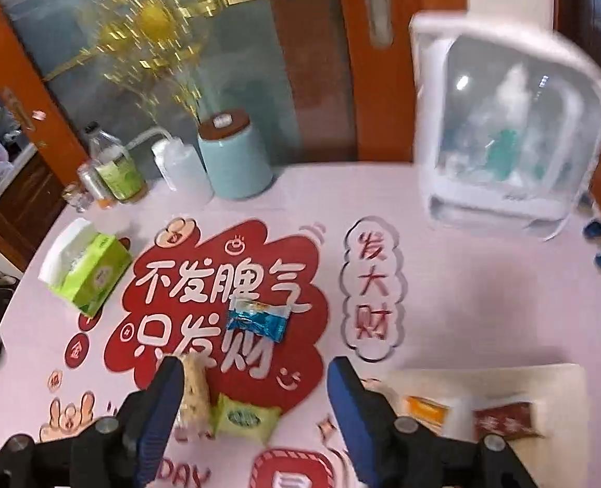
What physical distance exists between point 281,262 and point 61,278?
1.156 ft

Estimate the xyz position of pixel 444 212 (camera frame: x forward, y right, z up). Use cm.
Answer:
(43.3, 21.2, 5.0)

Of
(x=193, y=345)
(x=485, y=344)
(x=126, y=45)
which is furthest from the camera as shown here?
(x=126, y=45)

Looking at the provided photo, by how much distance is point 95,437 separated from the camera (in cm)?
6.0

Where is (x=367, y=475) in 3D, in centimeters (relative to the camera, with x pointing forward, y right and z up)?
(6.8, 2.1, -6.1)

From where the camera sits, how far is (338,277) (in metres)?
0.43

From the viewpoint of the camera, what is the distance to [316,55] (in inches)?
18.34

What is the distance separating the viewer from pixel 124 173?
1.807 ft

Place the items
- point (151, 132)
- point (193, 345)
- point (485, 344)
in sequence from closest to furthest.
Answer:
point (485, 344) < point (193, 345) < point (151, 132)

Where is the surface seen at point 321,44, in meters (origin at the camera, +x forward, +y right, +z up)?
(0.448, 0.045, 0.326)

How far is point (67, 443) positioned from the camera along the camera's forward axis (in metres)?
0.06

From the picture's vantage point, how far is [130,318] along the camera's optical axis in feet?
1.39

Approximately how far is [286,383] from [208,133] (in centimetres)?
38.6

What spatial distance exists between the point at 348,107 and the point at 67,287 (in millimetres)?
560

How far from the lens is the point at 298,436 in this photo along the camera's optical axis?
30.1 centimetres

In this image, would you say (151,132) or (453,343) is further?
(151,132)

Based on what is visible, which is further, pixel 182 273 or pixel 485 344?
pixel 182 273

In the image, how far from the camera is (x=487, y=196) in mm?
360

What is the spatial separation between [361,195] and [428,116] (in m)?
0.20

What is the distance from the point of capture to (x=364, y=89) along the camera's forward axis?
48.4 cm

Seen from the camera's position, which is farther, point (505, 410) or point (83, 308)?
point (83, 308)

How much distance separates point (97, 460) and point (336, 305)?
36.2cm

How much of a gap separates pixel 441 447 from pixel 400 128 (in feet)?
1.78
